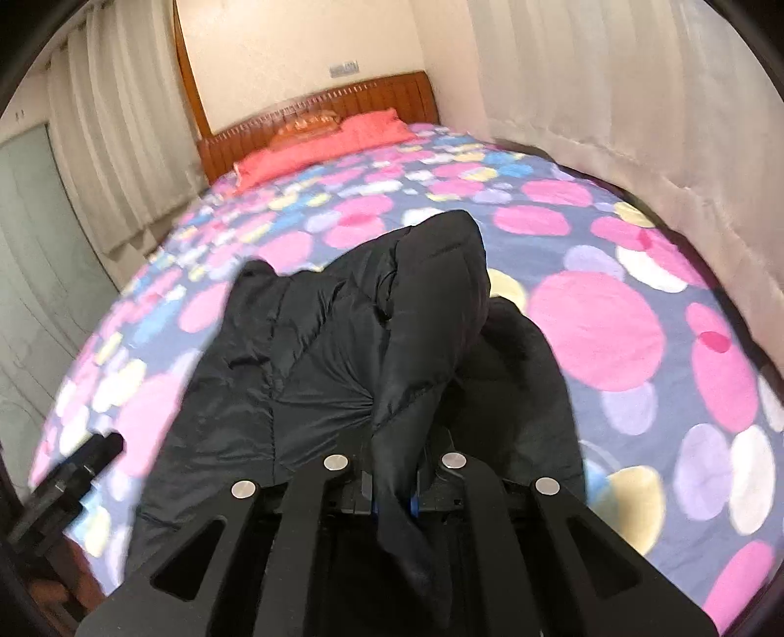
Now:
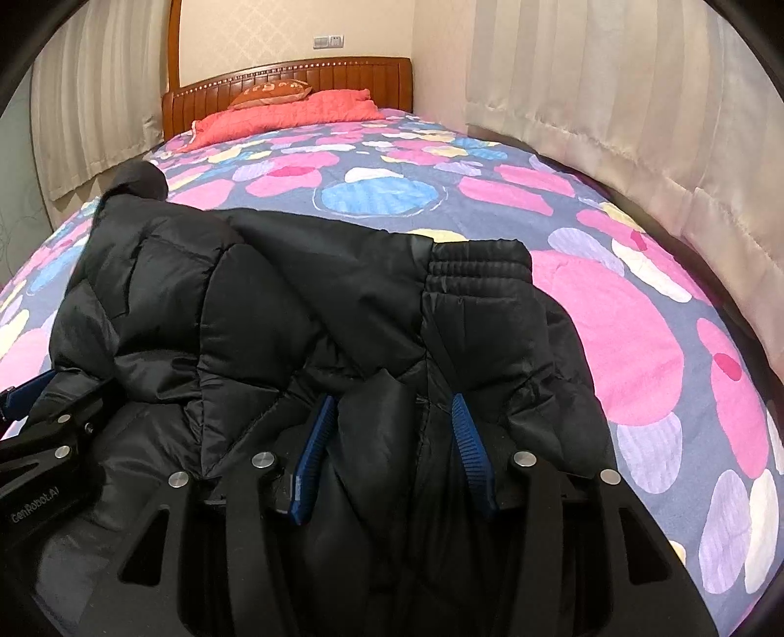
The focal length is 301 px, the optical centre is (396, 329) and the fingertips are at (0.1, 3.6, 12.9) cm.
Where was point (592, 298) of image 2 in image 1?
[592, 305]
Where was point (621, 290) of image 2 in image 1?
[617, 294]
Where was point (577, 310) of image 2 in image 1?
[578, 318]
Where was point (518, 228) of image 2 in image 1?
[542, 255]
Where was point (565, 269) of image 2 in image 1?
[573, 286]
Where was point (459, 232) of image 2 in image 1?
[501, 271]
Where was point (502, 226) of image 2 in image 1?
[531, 256]
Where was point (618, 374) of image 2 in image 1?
[604, 361]
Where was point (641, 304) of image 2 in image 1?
[632, 302]
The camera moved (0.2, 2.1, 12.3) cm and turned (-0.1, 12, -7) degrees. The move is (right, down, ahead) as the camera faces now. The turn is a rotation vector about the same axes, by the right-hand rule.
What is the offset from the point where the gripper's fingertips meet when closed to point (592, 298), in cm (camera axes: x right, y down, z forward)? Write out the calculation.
In image 1: (592, 305)
Lens distortion: too large to triangulate
Estimated depth ≈ 19.7 cm
Right of the camera ≈ 15.2 cm
Down from the camera ≈ -2.4 cm
From the fingertips = (right, down, depth) − fingertips = (15.2, -2.4, 19.7) − (0.1, 3.6, 12.9) = (15.1, -6.0, 6.8) cm
If I closed now, would that point be between the fingertips? no
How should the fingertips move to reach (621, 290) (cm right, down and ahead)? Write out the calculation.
In image 1: (617, 294)
Lens distortion: too large to triangulate
Estimated depth ≈ 20.7 cm
Right of the camera ≈ 19.6 cm
Down from the camera ≈ -3.4 cm
From the fingertips = (right, down, depth) − fingertips = (19.6, -3.4, 20.7) − (0.1, 3.6, 12.9) = (19.5, -7.0, 7.8) cm
If I closed now, would that point be between the fingertips? no
